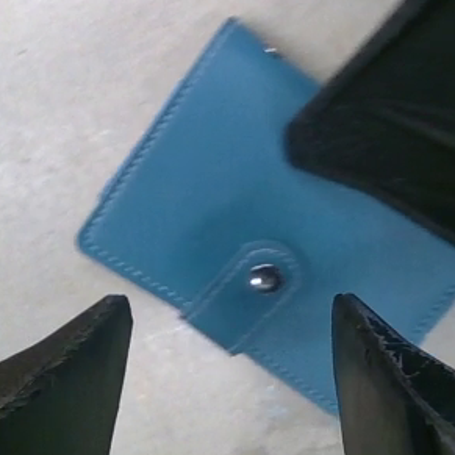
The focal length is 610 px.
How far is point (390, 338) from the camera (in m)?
0.11
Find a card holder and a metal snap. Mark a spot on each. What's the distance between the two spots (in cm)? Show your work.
Card holder: pixel (224, 227), depth ≈ 17.8 cm
Metal snap: pixel (258, 280), depth ≈ 18.1 cm
Gap in the image plane ≈ 1.9 cm
Depth gap = 18.1 - 17.8 = 0.3 cm
Distance = √(gap in the image plane² + depth gap²) = √(1.9² + 0.3²) = 1.9 cm
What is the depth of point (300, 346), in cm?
19.0
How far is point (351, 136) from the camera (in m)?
0.15
